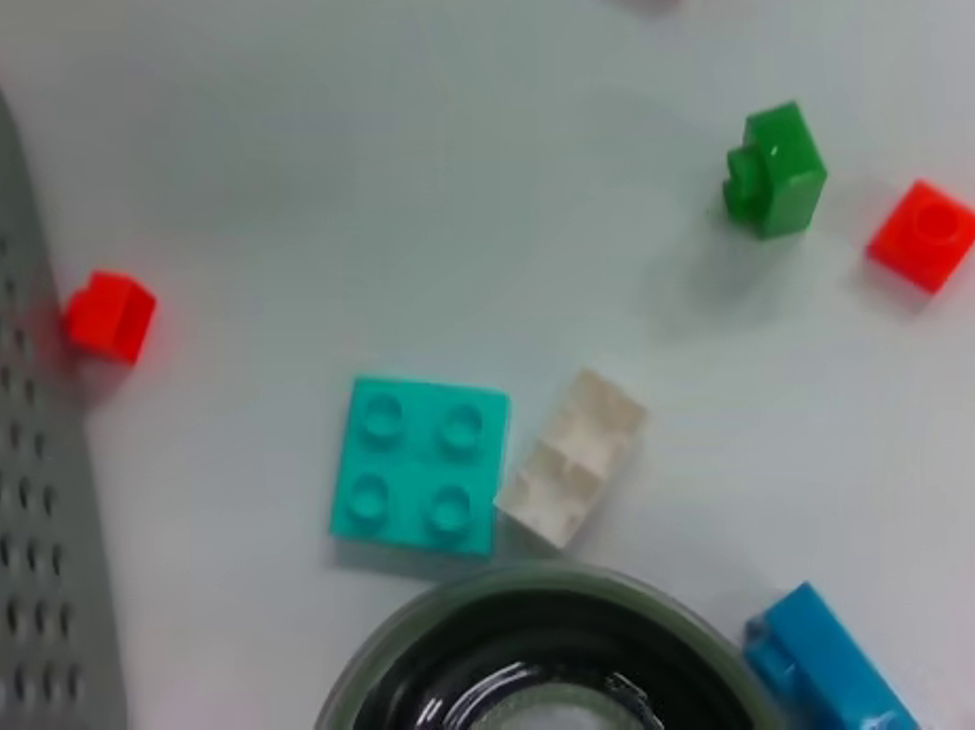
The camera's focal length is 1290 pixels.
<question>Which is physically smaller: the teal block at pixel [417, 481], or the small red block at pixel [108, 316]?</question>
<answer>small red block</answer>
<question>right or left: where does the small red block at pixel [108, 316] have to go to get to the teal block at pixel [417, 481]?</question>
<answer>right</answer>
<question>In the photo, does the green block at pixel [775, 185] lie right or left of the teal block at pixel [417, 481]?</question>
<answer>right</answer>
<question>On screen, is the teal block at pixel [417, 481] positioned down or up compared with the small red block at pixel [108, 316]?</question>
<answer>down</answer>
